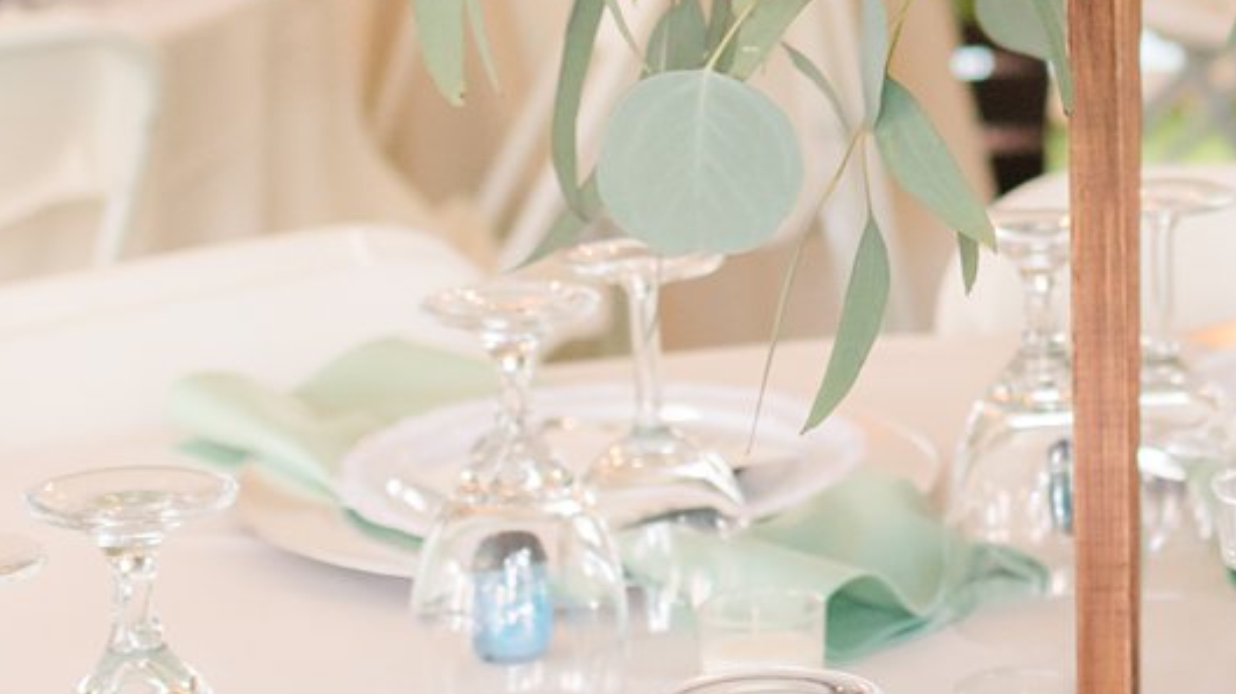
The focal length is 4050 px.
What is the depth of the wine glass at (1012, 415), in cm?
206.6
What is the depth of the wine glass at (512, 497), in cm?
195.1
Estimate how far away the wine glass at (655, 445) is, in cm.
201.2
